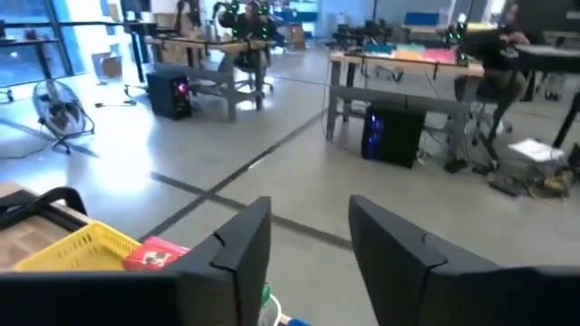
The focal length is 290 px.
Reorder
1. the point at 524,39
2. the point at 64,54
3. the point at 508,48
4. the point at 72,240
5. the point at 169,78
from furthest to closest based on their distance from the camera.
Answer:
the point at 64,54 → the point at 169,78 → the point at 508,48 → the point at 524,39 → the point at 72,240

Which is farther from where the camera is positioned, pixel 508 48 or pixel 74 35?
pixel 74 35

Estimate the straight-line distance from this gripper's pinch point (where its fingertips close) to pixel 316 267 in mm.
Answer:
1533

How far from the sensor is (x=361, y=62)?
256.8cm

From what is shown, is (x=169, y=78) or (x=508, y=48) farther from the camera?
(x=169, y=78)

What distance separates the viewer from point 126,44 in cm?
463.7

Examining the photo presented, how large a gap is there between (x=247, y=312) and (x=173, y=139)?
307.9 centimetres

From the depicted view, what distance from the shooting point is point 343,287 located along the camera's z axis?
4.702ft

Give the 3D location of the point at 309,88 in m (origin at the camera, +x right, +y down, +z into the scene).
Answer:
(0.335, -1.163, 4.740)

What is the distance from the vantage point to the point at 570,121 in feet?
7.83

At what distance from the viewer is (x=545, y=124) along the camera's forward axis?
3.35 m

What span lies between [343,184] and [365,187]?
17.2 cm

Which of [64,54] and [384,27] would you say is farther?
[64,54]

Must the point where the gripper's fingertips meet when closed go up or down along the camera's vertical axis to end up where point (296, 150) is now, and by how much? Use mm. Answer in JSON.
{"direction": "up", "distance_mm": 111}

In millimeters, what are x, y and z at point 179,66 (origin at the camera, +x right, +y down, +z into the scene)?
(-1286, -1112, 3468)

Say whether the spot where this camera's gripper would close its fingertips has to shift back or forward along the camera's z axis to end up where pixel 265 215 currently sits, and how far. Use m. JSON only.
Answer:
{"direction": "back", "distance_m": 0.021}

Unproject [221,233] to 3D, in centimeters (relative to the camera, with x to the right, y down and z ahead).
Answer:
(-1.7, 1.8, 7.4)

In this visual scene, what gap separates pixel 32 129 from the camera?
310.5cm

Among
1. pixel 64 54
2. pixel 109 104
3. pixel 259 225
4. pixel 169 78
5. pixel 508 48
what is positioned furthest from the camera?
pixel 64 54

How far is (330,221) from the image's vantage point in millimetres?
1873

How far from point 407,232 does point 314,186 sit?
2.18 m

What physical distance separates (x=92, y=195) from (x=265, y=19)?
8.822 ft

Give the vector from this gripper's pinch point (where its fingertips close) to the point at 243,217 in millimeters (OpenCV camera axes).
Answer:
(-23, -2, -25)

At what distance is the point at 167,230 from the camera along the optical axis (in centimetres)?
175.7

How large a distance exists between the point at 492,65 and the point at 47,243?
309.9 cm

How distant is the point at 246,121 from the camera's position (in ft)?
11.15

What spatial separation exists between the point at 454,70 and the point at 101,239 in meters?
2.50
